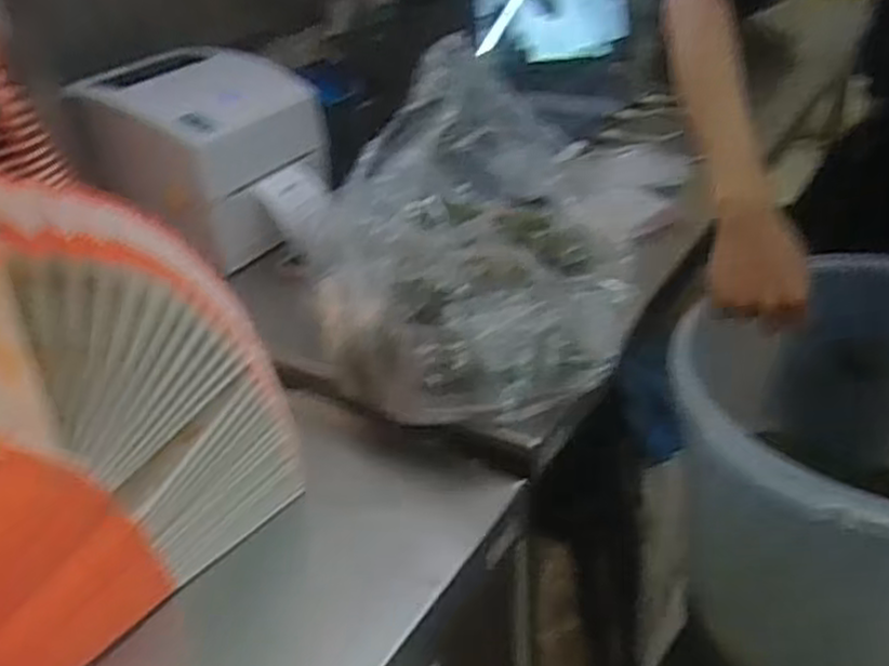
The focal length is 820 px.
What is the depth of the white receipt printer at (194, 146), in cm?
83.4
